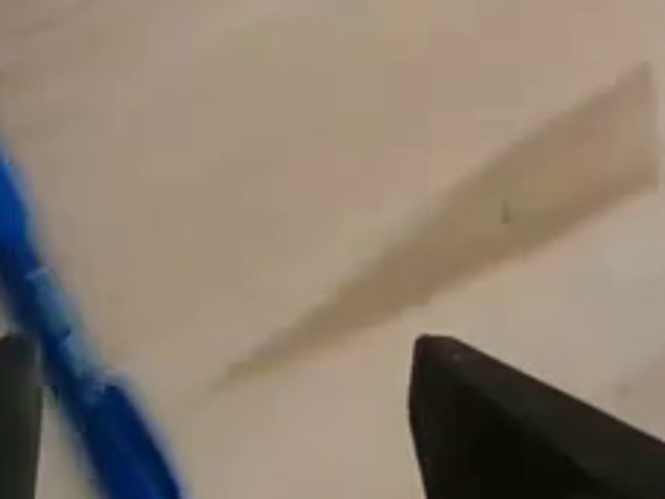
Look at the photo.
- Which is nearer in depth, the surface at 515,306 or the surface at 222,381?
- The closer one is the surface at 222,381.
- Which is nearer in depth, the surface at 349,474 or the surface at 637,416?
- The closer one is the surface at 349,474.
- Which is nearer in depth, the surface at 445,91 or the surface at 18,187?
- The closer one is the surface at 18,187.
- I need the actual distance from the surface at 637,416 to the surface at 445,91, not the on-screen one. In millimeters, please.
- My estimate is 135 mm.
